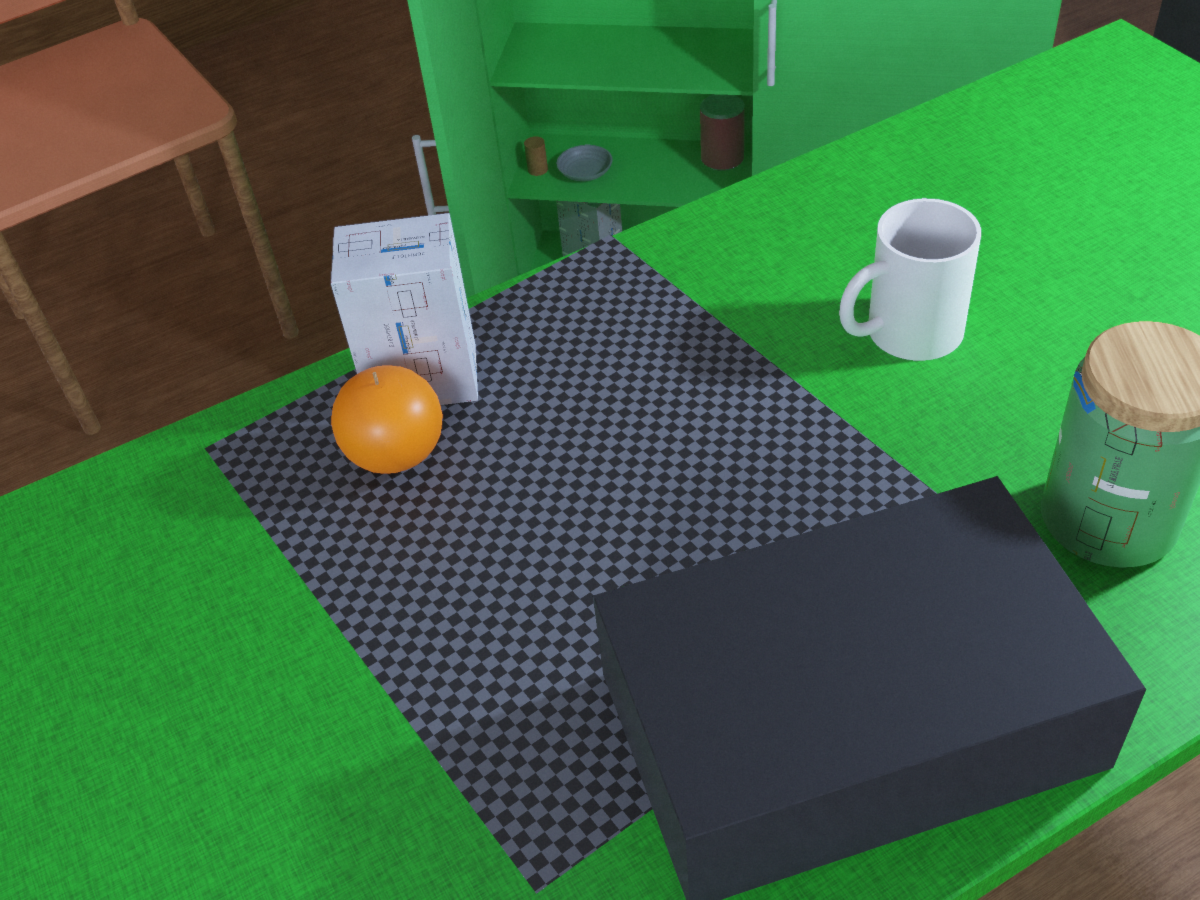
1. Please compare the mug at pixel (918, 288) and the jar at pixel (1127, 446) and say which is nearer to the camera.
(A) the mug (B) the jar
B
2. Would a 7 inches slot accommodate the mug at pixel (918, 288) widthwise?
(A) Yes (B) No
A
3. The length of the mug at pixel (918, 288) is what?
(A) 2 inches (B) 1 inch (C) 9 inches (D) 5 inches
D
